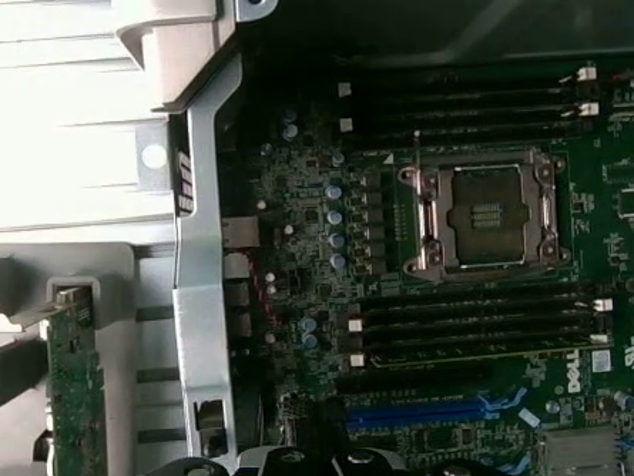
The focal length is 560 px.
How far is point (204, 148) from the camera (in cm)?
20.3
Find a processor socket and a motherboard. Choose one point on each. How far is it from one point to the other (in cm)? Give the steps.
Processor socket: at (485, 204), depth ≈ 33.5 cm
Motherboard: at (469, 264), depth ≈ 33.6 cm
Difference across the image ≈ 3.7 cm
Depth difference = 33.6 − 33.5 = 0.1 cm
Total distance = √(difference across the image² + depth difference²) = √(3.7² + 0.1²) = 3.7 cm
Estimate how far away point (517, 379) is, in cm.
34.3
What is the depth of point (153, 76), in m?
0.19
